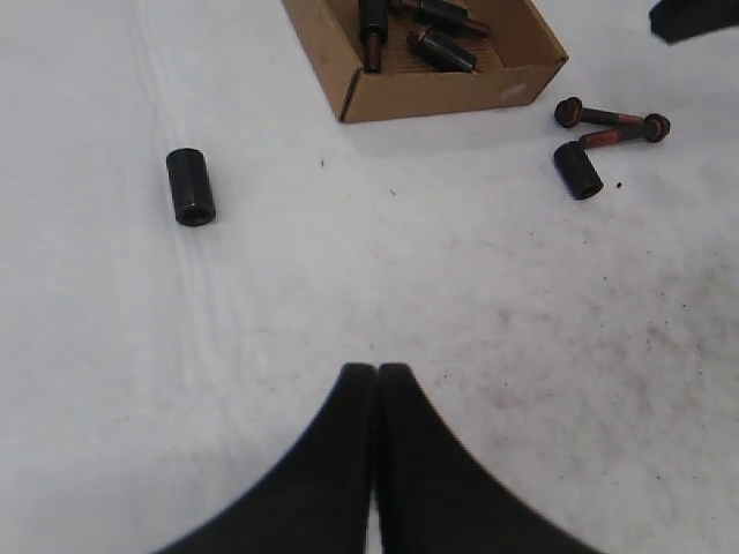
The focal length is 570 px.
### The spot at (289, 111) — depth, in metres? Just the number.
0.325

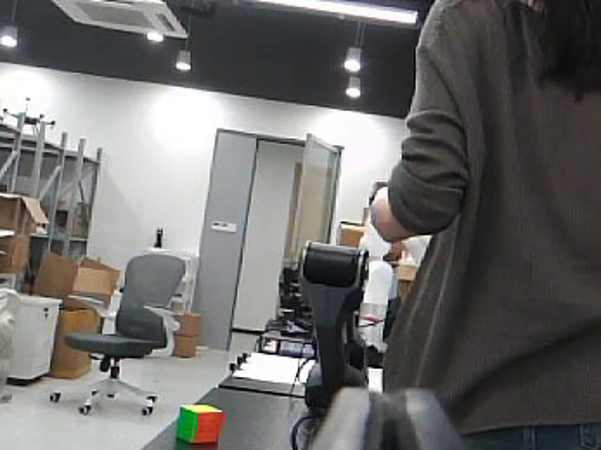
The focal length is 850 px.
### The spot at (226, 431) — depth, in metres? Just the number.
1.615

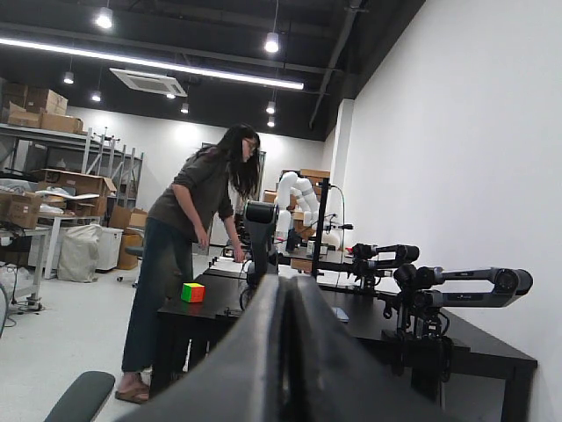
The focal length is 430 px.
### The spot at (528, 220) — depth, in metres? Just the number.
1.481

